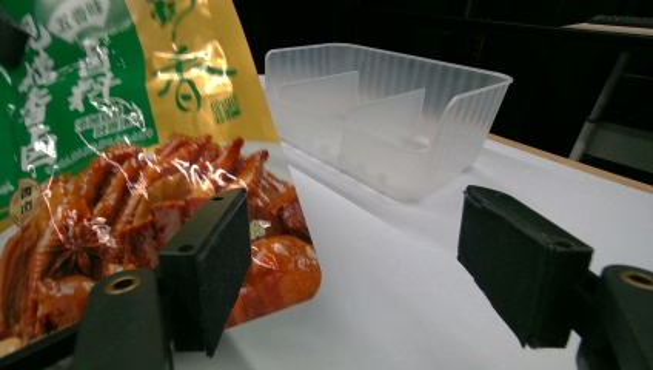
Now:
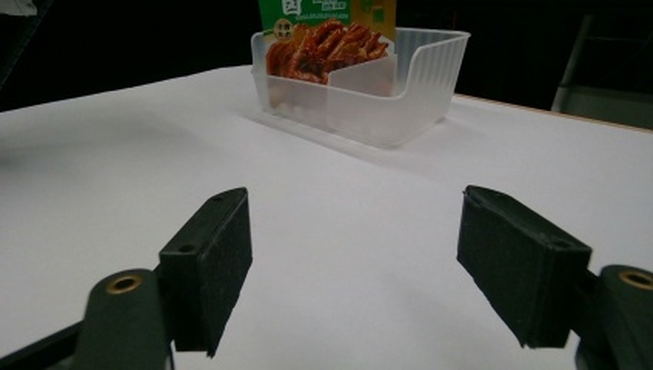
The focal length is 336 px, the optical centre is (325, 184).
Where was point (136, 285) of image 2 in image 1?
on the gripper
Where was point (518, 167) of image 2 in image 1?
hidden
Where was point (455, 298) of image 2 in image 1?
out of view
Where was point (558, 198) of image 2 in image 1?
hidden
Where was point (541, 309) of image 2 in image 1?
on the gripper
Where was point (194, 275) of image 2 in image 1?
on the gripper
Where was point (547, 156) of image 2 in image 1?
[590, 232]
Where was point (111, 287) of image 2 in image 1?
on the gripper
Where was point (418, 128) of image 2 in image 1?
[441, 180]
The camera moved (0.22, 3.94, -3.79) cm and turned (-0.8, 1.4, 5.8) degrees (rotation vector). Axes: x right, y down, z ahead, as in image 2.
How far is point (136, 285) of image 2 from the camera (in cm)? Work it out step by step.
Same point in image 1: it moves with the camera, so can't triangulate
Depth ≈ 6.0 cm
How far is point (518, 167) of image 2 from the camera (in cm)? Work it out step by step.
Same point in image 1: hidden, so can't triangulate
Depth ≈ 29.4 cm
